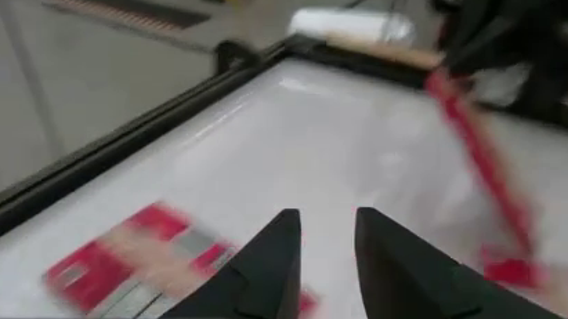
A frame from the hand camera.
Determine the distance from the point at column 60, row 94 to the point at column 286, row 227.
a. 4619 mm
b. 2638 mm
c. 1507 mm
b

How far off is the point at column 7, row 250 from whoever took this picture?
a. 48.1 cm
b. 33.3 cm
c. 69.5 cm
b

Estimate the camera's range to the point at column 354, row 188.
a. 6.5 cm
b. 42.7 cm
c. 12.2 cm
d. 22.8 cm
b

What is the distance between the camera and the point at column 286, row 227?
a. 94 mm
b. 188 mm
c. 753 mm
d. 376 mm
a

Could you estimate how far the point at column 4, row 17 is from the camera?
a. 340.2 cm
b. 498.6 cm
a

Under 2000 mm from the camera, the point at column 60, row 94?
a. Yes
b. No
b

